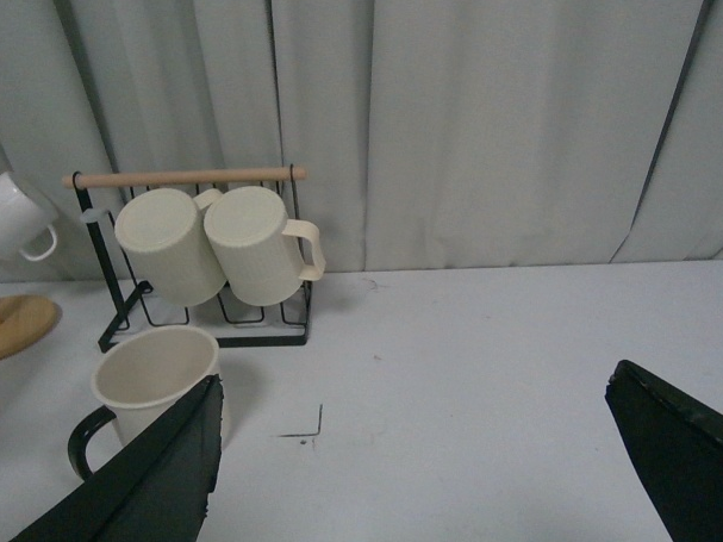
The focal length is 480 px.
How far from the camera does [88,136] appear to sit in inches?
20.05

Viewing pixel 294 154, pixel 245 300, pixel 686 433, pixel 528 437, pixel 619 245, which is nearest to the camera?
pixel 686 433

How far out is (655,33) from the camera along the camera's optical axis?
0.461 m

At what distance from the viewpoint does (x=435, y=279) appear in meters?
0.627

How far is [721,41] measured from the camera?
0.466 metres

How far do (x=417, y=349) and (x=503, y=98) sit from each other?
0.280m

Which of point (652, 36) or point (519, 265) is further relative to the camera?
point (519, 265)

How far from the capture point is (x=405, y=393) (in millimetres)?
452

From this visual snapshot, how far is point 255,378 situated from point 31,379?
230mm

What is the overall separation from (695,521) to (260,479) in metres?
0.347

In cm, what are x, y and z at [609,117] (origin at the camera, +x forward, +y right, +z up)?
(51.0, 26.7, 16.6)

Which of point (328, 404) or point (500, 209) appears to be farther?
point (500, 209)

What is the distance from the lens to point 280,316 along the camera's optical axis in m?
0.544

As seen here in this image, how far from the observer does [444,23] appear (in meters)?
0.452

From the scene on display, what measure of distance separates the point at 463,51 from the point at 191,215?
1.009 ft

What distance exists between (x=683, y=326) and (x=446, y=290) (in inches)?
10.55

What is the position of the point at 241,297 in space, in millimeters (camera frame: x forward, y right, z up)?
(475, -121, -26)

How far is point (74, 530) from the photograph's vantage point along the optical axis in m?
0.061

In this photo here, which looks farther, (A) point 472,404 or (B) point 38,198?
(B) point 38,198

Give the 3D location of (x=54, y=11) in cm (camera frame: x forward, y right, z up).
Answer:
(44.6, -29.3, 24.7)

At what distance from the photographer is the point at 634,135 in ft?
1.710

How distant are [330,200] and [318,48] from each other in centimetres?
17.0

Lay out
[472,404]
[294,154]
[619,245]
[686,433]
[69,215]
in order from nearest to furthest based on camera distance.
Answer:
[686,433]
[472,404]
[294,154]
[69,215]
[619,245]
